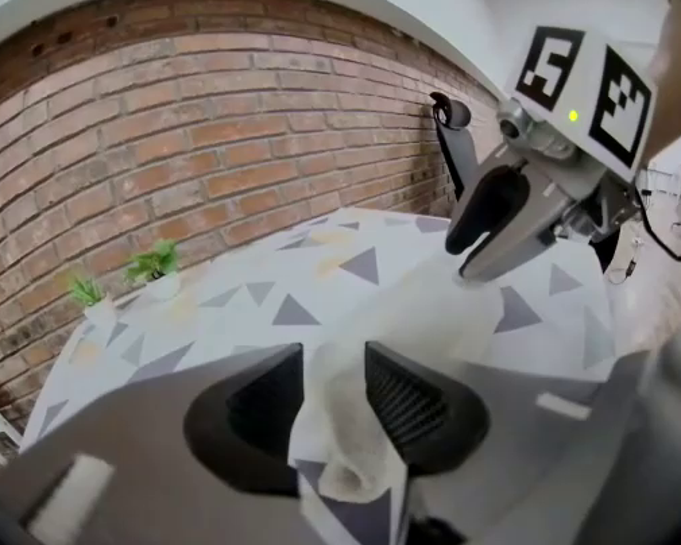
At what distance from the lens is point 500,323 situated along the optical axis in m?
0.16

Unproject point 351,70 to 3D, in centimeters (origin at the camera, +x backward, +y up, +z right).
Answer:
(-44.7, 62.4, 3.9)

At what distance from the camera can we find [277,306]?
0.24 m

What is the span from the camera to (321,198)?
547mm

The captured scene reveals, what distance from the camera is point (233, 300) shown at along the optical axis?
0.874 ft

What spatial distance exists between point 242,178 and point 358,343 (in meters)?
0.43

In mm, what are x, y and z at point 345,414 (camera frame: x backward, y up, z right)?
(-126, -97, 4)

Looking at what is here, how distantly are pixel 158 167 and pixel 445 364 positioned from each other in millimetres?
542

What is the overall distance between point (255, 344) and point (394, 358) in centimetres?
15.7

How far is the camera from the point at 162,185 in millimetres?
302

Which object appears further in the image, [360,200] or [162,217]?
[360,200]

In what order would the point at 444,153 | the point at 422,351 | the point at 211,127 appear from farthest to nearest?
the point at 444,153 > the point at 211,127 > the point at 422,351

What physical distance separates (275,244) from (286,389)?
383 mm

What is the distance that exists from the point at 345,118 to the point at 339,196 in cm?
24.6

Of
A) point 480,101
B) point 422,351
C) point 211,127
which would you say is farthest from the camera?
point 480,101

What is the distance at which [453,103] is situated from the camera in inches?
25.27

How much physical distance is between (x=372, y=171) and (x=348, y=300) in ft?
1.83

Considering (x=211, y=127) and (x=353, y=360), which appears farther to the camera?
(x=211, y=127)

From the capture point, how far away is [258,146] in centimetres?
39.4

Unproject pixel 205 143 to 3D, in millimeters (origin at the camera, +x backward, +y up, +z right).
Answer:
(-324, 266, -288)

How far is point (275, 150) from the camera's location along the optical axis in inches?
16.63

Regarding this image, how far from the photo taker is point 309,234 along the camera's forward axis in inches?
17.81

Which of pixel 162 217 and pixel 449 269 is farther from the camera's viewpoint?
pixel 162 217
